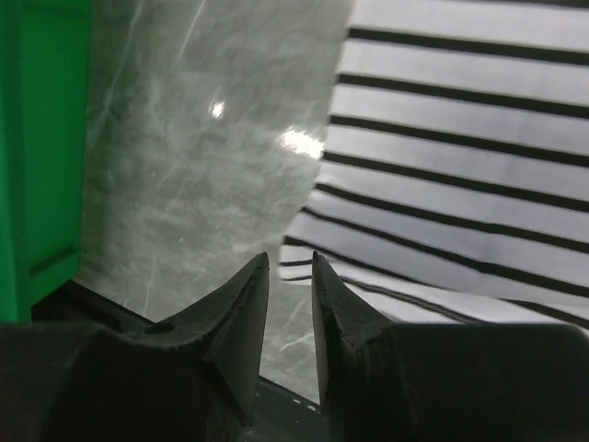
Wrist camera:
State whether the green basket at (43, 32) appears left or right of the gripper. Left.
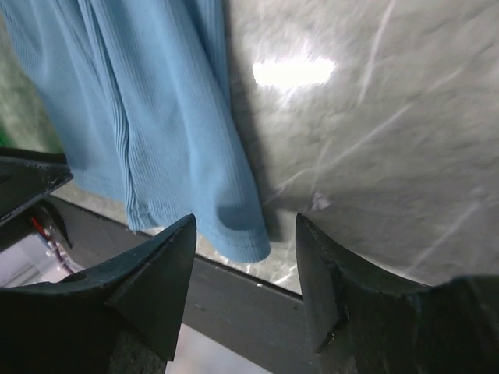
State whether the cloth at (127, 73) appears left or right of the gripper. Left.
